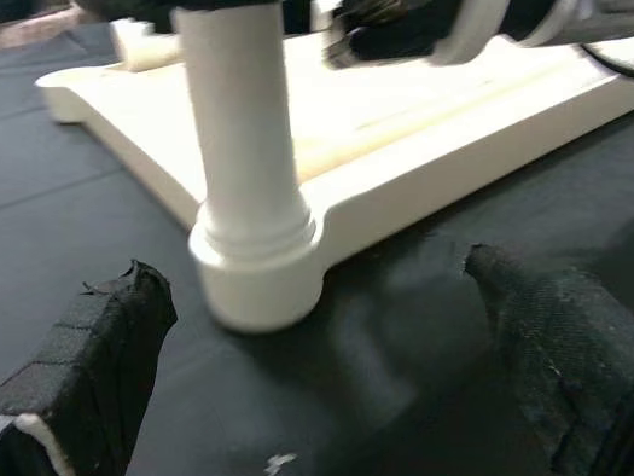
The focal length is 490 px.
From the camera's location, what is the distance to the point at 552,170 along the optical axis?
31.5 cm

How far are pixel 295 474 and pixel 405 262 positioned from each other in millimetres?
117

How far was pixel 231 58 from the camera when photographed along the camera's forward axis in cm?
14.4

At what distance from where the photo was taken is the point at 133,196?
31.6 centimetres

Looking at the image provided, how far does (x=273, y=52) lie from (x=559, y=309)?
0.366ft

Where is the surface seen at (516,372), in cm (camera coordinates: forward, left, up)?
(8.8, -3.5, -2.3)

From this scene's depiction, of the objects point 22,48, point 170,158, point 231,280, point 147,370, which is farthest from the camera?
point 22,48

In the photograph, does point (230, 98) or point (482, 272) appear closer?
point (482, 272)

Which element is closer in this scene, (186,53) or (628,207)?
(186,53)

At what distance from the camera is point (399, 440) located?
0.17 metres

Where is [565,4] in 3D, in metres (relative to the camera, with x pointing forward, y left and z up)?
(0.150, -0.075, 0.071)

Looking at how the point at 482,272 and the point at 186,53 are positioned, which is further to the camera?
the point at 186,53

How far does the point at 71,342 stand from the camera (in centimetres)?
7.0

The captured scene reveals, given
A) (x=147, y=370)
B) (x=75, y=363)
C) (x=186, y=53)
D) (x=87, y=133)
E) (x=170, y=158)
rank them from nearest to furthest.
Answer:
1. (x=75, y=363)
2. (x=147, y=370)
3. (x=186, y=53)
4. (x=170, y=158)
5. (x=87, y=133)

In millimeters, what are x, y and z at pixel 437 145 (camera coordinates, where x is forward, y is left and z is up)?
(265, -64, 49)

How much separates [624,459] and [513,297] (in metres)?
0.03

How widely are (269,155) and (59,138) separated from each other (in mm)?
315

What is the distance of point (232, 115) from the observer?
0.512 ft

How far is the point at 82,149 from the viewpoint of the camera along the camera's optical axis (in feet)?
1.26

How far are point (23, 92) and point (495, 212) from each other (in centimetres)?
50.5

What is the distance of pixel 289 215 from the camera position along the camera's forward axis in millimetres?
188

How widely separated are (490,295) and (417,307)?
0.12m

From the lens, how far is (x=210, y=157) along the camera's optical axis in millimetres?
170
